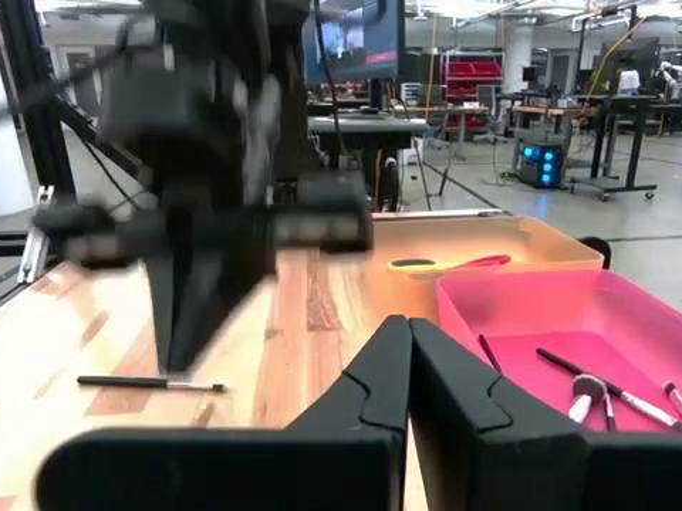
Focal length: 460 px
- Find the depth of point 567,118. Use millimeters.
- 4591 mm.
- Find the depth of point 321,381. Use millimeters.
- 406 mm.
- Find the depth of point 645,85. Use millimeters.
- 3509 mm.
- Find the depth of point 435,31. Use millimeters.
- 4819 mm.
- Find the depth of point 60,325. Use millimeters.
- 512 mm.
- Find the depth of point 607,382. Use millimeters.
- 374 mm.
